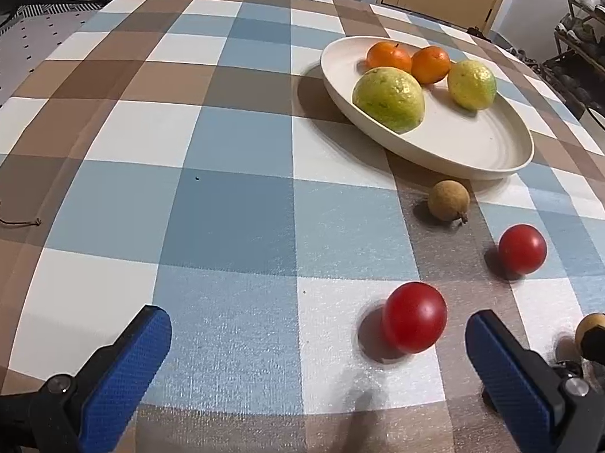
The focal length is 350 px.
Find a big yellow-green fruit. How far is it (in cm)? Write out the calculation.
Location: (389, 95)
Opposite edges: (361, 77), (424, 116)
Size in pixels = √((424 - 361)² + (116 - 77)²) = 74 px
True size ≈ 4.9 cm
Depth = focal length × true size / size in pixels = 350 × 4.9 / 74 = 23.2 cm
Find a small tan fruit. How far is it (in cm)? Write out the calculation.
Location: (449, 201)
Opposite edges: (448, 180), (448, 222)
Size in pixels = 222 - 180 = 42 px
True size ≈ 2.5 cm
Depth = focal length × true size / size in pixels = 350 × 2.5 / 42 = 20.8 cm
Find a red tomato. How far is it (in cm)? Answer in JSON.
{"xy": [414, 315], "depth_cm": 13.4}
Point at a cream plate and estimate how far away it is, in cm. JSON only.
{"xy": [488, 144], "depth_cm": 28.3}
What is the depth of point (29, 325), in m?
0.110
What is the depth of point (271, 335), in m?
0.142
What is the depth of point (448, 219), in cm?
20.1
